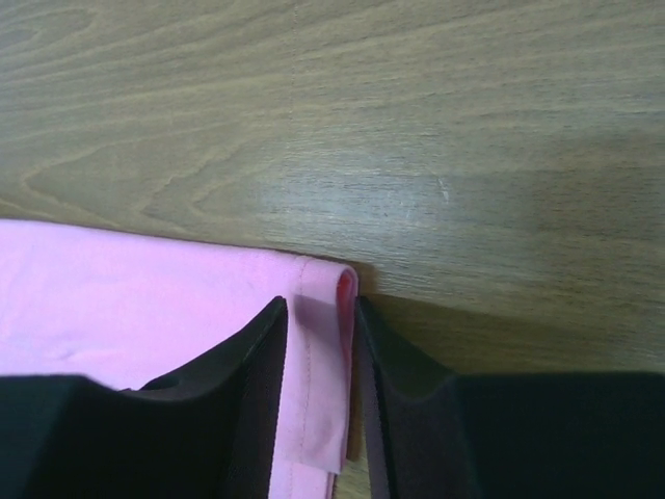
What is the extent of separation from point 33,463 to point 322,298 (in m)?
0.12

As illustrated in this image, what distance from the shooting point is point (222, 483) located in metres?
0.07

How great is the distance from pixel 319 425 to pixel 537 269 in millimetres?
100

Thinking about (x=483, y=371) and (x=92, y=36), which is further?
(x=92, y=36)

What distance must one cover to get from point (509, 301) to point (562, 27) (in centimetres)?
8.1

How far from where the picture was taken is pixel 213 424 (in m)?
0.06

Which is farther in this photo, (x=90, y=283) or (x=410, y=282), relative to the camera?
(x=90, y=283)

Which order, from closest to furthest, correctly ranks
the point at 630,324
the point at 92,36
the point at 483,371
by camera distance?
the point at 630,324
the point at 483,371
the point at 92,36

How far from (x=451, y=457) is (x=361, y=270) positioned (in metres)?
0.12

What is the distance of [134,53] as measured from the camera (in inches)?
8.43

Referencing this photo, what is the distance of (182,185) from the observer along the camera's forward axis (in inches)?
7.92

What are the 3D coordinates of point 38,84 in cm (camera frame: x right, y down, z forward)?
(-19.4, -11.0, 26.6)

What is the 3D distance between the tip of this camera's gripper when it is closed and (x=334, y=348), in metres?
0.02

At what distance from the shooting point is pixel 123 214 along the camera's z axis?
0.23 meters

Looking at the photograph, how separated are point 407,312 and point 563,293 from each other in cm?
5.0

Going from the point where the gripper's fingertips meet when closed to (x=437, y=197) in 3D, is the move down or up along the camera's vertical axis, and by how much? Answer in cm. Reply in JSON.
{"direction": "up", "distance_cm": 3.8}

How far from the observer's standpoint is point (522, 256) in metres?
0.12

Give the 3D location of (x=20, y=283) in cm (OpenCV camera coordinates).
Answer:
(-22.1, 2.2, 28.6)

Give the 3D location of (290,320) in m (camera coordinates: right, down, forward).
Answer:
(-0.018, 0.027, 0.164)

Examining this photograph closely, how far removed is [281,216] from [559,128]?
0.10 meters

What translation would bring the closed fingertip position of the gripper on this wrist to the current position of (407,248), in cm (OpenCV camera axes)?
(3.1, -2.0, -0.5)

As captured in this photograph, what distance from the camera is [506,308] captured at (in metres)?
0.13

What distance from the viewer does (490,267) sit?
130 mm

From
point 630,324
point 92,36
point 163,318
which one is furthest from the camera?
point 92,36

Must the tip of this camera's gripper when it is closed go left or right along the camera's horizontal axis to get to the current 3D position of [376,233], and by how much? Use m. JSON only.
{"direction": "right", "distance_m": 0.020}

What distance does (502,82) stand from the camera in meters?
0.12

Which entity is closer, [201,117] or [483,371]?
[483,371]
